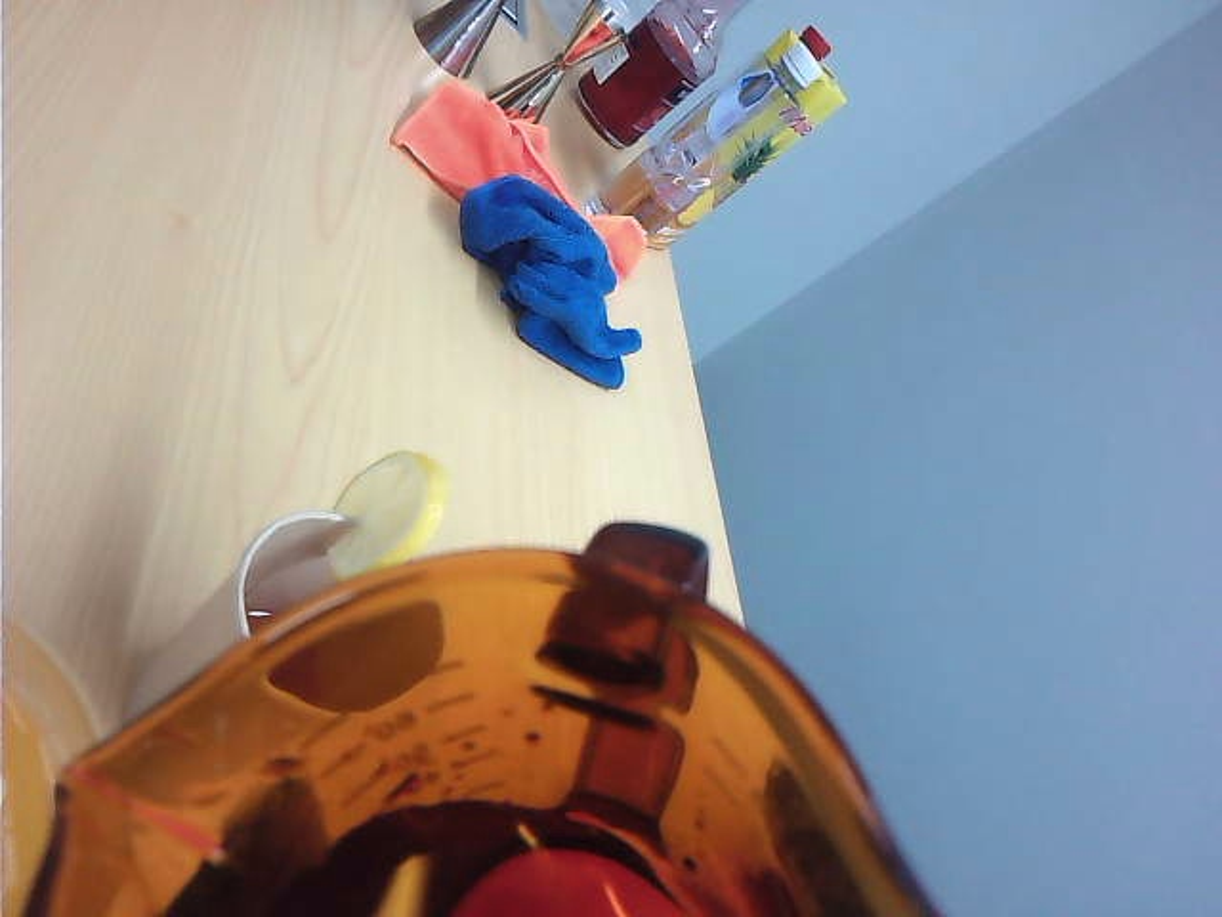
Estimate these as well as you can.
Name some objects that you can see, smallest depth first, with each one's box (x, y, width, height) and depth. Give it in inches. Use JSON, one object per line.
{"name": "lemon slice", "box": [328, 451, 121, 128], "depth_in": 11.3}
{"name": "white cup", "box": [126, 510, 225, 210], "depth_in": 11.6}
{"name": "blue cloth", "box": [460, 176, 182, 212], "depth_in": 23.7}
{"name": "orange cloth", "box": [391, 80, 254, 199], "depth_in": 26.3}
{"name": "metal jigger", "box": [489, 0, 135, 122], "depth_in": 28.8}
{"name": "clear juice bottle", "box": [588, 27, 258, 219], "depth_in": 30.0}

